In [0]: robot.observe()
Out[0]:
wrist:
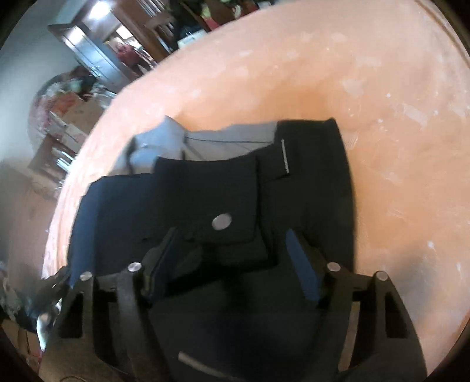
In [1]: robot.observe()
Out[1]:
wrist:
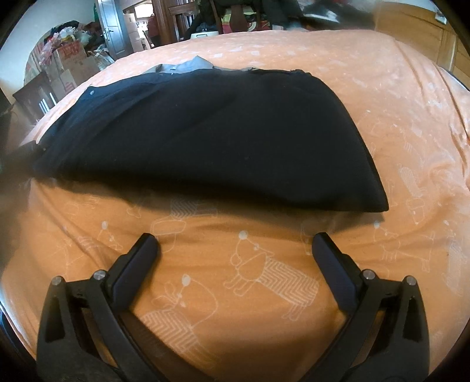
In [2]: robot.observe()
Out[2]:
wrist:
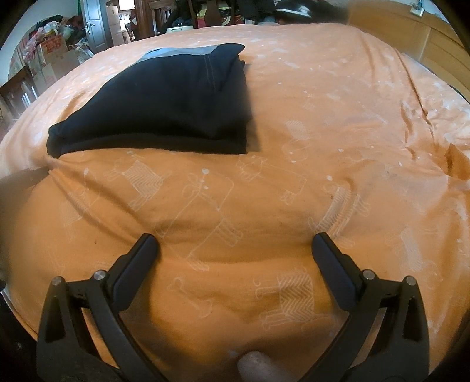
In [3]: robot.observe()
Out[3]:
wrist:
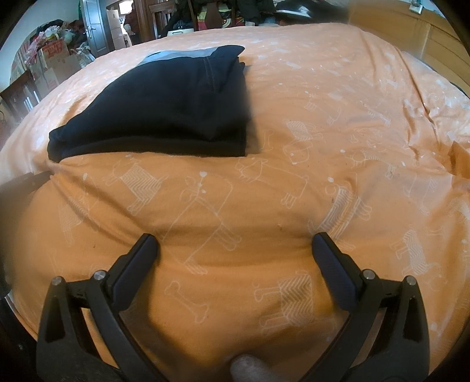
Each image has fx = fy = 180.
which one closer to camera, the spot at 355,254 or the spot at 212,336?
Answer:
the spot at 212,336
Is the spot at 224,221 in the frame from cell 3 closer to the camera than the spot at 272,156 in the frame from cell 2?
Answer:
yes
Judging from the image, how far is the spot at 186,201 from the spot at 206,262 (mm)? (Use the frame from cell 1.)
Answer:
approximately 46 mm
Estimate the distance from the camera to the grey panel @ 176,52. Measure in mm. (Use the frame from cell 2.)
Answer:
approximately 291 mm
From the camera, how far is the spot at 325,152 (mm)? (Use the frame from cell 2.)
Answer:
approximately 162 mm
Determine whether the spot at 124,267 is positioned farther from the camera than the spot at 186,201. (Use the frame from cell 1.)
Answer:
no
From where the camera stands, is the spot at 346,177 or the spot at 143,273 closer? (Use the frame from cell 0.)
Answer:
the spot at 143,273
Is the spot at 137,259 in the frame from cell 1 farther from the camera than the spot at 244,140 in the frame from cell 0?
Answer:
no
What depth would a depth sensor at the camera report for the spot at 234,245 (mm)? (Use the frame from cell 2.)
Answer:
approximately 115 mm
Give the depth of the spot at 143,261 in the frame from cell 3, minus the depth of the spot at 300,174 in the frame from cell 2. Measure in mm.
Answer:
-52 mm
